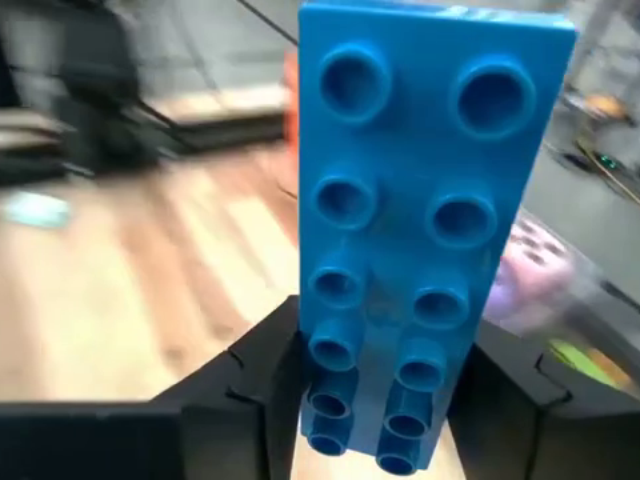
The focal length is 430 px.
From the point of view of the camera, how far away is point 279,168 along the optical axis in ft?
2.031

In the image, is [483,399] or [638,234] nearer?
[483,399]

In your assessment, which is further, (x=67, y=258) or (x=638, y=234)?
(x=638, y=234)

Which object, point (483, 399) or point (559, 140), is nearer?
point (483, 399)

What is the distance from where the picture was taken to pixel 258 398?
6.1 centimetres

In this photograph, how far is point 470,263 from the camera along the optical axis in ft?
0.222

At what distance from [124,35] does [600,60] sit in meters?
3.766

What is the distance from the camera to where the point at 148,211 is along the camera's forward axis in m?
0.512

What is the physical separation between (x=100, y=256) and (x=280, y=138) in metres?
0.323

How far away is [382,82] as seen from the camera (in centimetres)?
5.4

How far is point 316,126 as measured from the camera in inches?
2.44

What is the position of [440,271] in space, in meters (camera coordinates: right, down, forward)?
(0.019, 0.005, 0.070)

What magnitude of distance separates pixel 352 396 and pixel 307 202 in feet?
0.153

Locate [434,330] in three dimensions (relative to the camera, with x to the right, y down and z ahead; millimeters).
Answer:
(20, 15, 74)

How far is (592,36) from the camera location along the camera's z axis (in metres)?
3.205

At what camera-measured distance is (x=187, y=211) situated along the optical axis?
1.714ft

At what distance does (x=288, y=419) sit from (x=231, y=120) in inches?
24.81

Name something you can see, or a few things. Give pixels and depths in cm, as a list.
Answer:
- long blue block [416,200]: 6.4 cm
